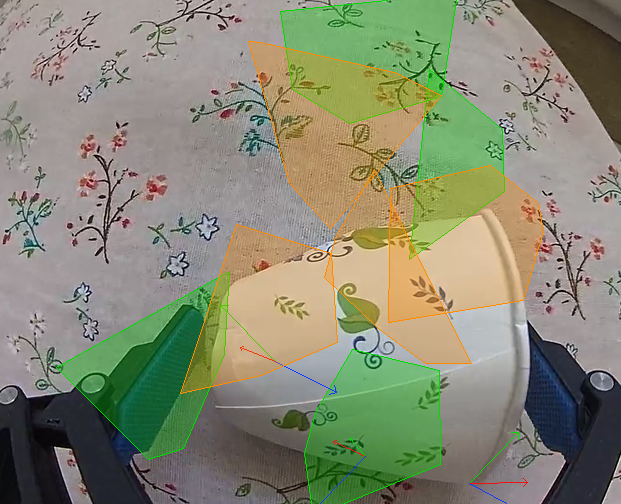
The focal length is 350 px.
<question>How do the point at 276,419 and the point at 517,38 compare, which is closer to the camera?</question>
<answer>The point at 276,419</answer>
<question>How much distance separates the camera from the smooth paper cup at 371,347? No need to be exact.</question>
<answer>Approximately 3 in</answer>
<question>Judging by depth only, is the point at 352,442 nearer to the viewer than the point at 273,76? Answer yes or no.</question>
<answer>Yes</answer>
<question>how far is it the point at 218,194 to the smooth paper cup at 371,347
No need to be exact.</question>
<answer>Approximately 3 in</answer>
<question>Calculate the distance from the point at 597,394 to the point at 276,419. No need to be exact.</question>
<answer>Approximately 3 in</answer>
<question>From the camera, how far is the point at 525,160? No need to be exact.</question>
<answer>Approximately 6 in</answer>
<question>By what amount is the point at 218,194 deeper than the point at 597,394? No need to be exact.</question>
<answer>Approximately 3 in</answer>
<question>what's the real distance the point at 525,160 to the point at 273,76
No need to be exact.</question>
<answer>Approximately 5 in</answer>
